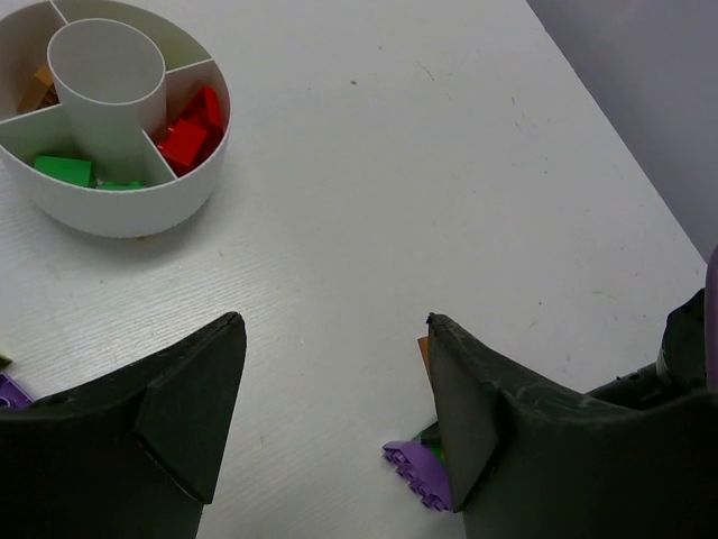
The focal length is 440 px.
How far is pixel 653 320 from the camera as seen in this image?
21.30 inches

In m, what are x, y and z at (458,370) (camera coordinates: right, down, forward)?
(0.026, 0.023, 0.104)

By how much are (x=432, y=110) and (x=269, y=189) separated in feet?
0.771

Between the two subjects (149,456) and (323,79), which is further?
(323,79)

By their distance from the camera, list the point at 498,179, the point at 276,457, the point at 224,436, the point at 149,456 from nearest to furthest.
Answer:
the point at 149,456, the point at 224,436, the point at 276,457, the point at 498,179

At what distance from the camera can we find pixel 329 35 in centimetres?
49.5

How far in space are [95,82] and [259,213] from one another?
0.507 ft

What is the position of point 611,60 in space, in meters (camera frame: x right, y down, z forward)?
(0.400, -0.327, 0.667)

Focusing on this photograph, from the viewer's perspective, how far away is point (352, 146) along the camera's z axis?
45.5cm

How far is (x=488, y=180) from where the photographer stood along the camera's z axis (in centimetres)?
51.4

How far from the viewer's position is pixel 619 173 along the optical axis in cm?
61.8

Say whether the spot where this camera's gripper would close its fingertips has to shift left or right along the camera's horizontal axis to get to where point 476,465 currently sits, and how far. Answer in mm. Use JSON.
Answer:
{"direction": "right", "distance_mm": 31}

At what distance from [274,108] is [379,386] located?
285 millimetres

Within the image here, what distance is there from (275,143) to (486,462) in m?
0.387

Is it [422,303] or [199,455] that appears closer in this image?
[199,455]

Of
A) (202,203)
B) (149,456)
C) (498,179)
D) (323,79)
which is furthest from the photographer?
(498,179)

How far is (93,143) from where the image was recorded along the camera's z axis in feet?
0.922

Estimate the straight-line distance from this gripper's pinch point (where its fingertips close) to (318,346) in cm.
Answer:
22.7

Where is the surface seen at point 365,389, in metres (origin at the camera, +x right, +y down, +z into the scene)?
(0.012, 0.098, 0.374)

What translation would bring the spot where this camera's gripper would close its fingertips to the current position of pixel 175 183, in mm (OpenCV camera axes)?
(-103, -73, 123)

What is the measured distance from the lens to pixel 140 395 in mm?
79

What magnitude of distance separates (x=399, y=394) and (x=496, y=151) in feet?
1.069

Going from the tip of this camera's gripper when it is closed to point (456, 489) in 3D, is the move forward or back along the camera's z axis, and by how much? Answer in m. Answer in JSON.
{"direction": "back", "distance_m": 0.042}

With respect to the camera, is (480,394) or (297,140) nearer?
(480,394)

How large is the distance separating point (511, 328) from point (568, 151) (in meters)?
0.290

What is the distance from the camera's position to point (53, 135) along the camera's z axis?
275mm

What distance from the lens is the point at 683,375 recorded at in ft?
0.659
